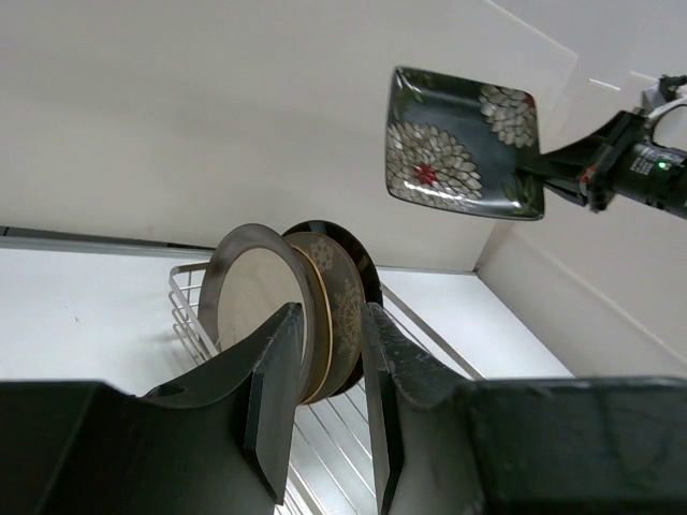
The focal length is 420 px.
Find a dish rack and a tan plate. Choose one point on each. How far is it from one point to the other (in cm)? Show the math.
Dish rack: pixel (330, 482), depth ≈ 47.3 cm
Tan plate: pixel (335, 265), depth ≈ 47.9 cm
Gap across the image ≈ 24.6 cm
Depth gap = 47.9 − 47.3 = 0.6 cm
Straight-line distance = √(gap across the image² + depth gap²) = √(24.6² + 0.6²) = 24.6 cm
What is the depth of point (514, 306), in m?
1.041
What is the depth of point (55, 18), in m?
0.515
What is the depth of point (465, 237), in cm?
105.2
